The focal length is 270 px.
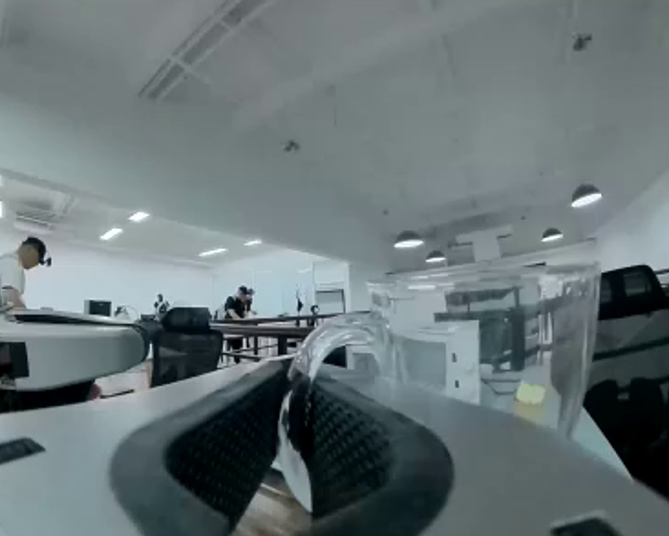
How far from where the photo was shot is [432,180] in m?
4.83

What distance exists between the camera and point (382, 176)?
4.68 meters

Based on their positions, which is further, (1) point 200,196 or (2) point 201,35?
(1) point 200,196

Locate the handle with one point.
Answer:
(328,348)

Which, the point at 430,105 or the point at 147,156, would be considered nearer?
the point at 147,156

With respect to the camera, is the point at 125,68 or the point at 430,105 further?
the point at 430,105

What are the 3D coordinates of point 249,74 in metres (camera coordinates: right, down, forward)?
(-0.860, -2.018, 2.361)

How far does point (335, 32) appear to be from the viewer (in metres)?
2.00

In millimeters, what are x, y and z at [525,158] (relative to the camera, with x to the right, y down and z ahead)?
(3351, -1757, 4114)

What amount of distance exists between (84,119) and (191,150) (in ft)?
3.90

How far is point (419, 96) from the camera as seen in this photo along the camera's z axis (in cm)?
295.0

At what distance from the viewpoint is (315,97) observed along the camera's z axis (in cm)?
287.0

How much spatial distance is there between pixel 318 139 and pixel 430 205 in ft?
10.40

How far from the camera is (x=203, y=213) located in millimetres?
2939

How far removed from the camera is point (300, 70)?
95.04 inches

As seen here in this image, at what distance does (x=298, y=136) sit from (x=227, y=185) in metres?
1.24

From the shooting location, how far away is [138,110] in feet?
6.94

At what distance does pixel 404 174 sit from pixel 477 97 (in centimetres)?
187.0
